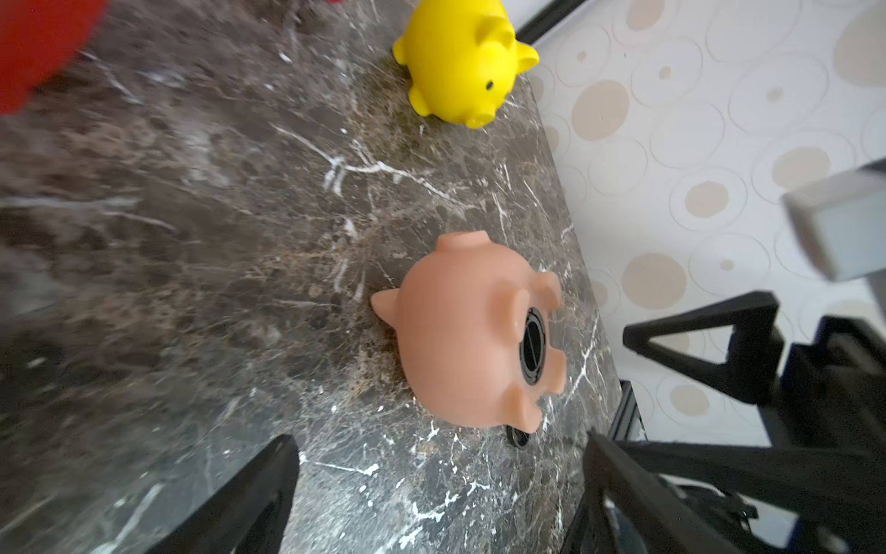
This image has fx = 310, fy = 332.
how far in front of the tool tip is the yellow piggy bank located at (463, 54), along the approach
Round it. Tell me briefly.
Approximately 26 centimeters.

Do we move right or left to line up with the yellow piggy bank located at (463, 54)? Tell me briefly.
Right, I think.

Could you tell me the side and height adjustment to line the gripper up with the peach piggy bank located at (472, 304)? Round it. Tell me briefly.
Translate 2 centimeters to the right and 0 centimeters up.

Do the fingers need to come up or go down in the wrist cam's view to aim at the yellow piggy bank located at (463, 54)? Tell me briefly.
Should be up.

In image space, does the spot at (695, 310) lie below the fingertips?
No.

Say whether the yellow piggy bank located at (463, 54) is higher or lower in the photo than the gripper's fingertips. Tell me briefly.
The yellow piggy bank located at (463, 54) is higher in the photo.

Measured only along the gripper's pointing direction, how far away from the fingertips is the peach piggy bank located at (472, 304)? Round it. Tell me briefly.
Roughly 8 centimeters.

